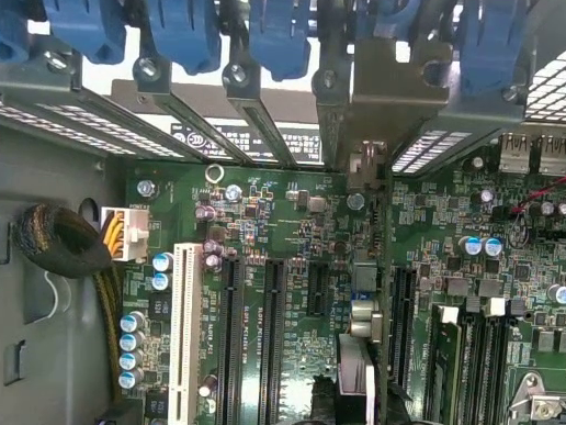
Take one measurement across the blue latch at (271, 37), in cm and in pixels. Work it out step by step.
Real size ≈ 1.1 cm
Edge pixels: (249, 37), (307, 37)
Size in the image = 307 - 249 = 58 px
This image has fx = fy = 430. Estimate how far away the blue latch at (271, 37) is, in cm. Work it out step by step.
Depth = focal length · real size / size in the image = 430 · 1.1 / 58 = 8.2 cm
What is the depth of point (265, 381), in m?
0.211
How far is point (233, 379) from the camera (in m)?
0.211
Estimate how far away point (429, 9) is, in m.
0.087
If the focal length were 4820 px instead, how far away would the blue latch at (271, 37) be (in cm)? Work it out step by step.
Depth = focal length · real size / size in the image = 4820 · 1.1 / 58 = 91.4 cm
